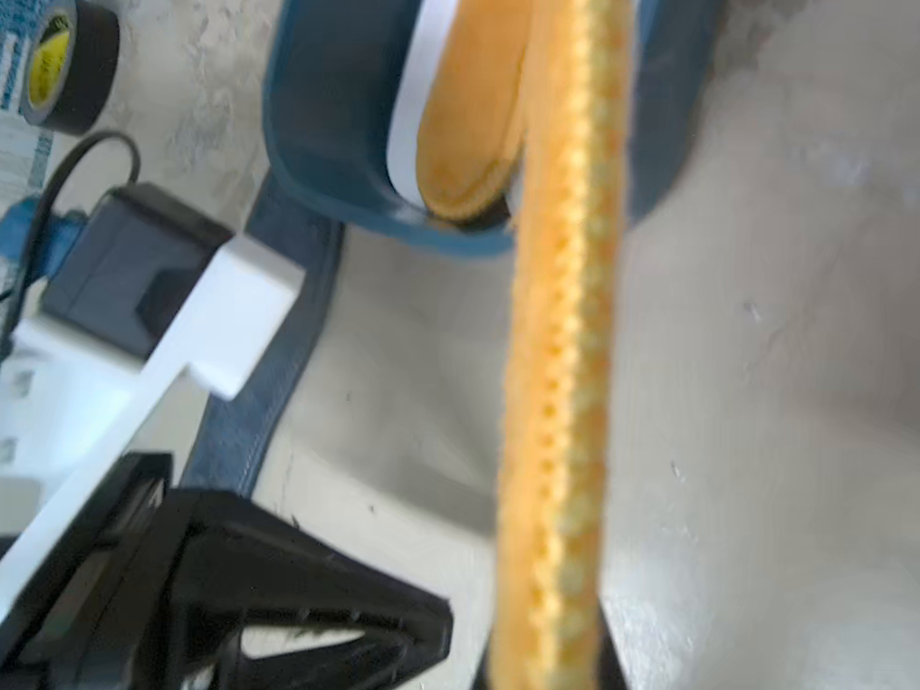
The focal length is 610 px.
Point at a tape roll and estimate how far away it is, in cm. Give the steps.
Position in the image: (74, 57)
Edge pixels: (54, 129), (90, 2)
Apparent span = √((90 − 54)² + (129 − 2)²) = 132 px
Actual span ≈ 9.9 cm
Depth = focal length × actual span / apparent span = 610 × 9.9 / 132 = 45.8 cm
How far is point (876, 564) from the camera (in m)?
0.163
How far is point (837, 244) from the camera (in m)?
0.179
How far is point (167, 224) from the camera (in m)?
0.148
